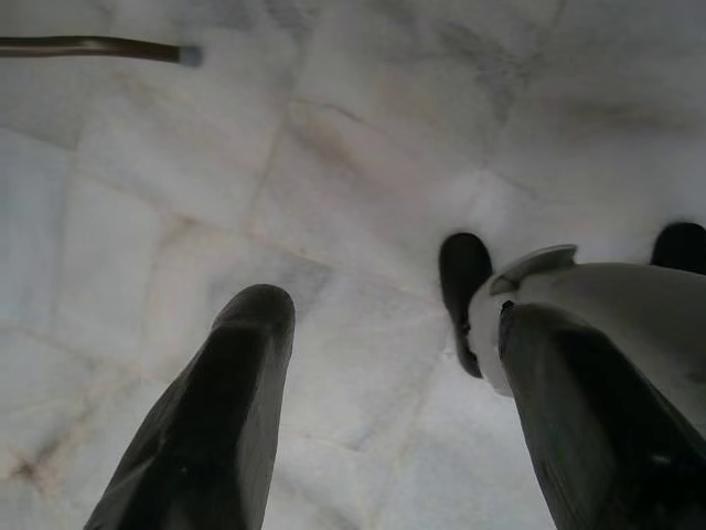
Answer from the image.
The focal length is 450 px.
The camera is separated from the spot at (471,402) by 25.0 in.
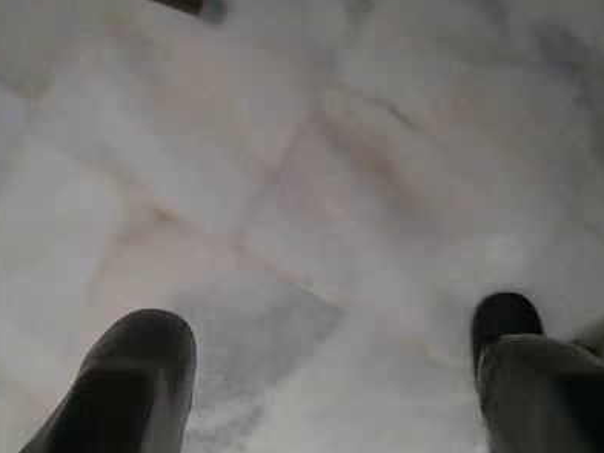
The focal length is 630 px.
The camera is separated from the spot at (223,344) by 26.0 in.
